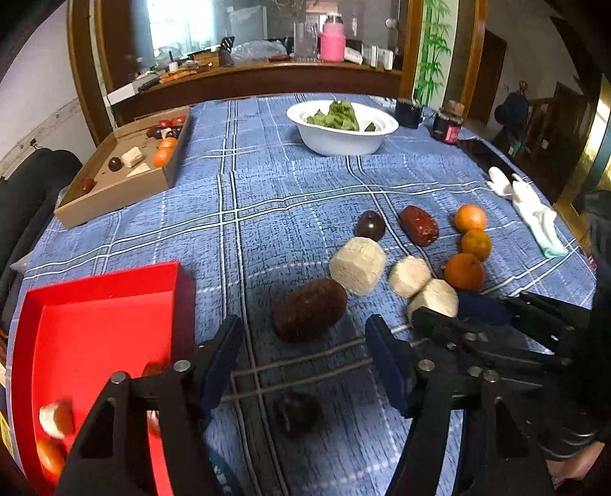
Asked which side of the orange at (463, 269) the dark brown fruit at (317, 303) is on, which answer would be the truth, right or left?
left
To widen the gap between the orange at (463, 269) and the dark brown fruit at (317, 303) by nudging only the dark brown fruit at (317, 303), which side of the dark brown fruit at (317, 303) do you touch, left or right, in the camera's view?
right
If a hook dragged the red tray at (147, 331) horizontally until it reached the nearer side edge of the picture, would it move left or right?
left
